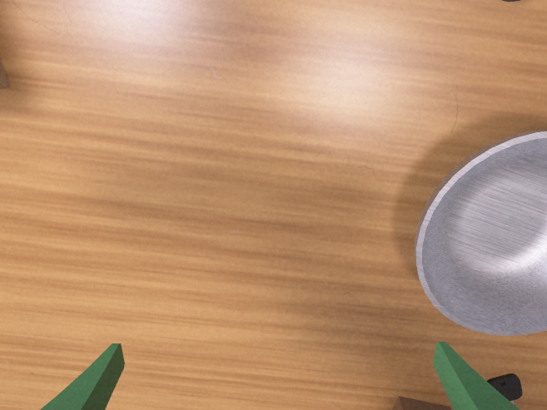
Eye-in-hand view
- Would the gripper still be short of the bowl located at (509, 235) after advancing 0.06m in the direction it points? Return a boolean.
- true
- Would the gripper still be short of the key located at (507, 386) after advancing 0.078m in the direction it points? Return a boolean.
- true
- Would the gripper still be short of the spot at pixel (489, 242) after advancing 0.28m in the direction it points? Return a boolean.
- false
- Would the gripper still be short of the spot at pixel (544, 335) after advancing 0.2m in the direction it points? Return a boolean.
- false
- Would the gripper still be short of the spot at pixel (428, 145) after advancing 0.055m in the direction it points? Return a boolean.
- true
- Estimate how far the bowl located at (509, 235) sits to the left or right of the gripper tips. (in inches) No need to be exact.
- That's 5in to the right.
